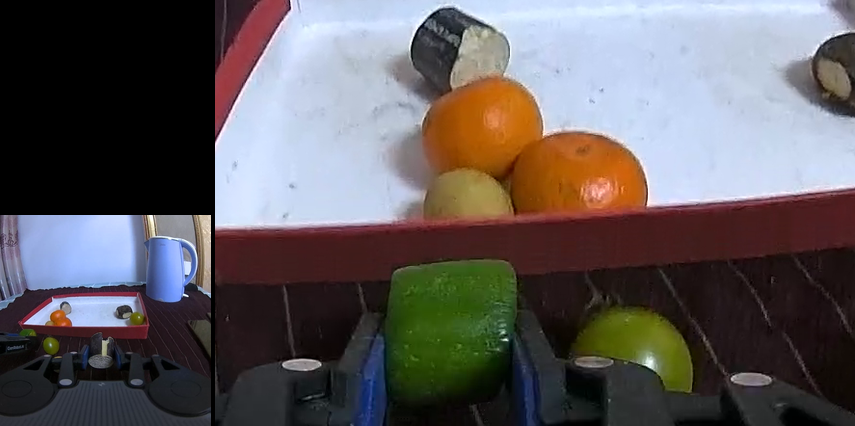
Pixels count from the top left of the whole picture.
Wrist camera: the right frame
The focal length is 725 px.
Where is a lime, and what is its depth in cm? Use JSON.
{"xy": [451, 331], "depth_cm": 13.4}
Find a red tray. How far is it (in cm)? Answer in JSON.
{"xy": [647, 245], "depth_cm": 21.4}
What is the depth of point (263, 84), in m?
0.310
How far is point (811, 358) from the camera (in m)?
0.189
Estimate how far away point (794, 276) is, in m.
0.216
